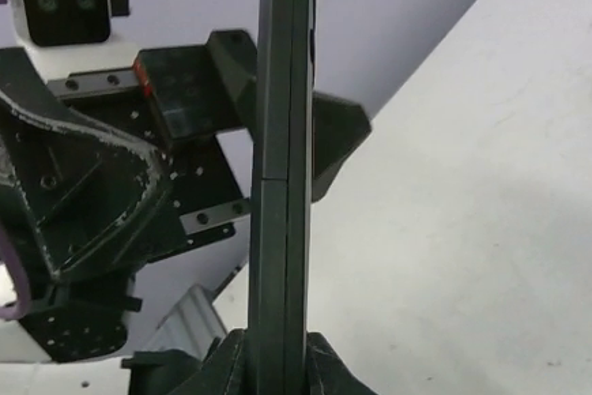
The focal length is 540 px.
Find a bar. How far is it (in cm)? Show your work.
Location: (286, 155)
Opposite edges: (254, 205), (310, 206)
Apparent span = sqrt((310 - 254)^2 + (206 - 205)^2) = 56 px
True span: about 1.2 cm
Depth = focal length * true span / apparent span = 540 * 1.2 / 56 = 11.6 cm
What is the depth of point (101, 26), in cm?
26.8
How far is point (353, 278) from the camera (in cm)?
58.2
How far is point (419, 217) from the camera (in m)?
0.56
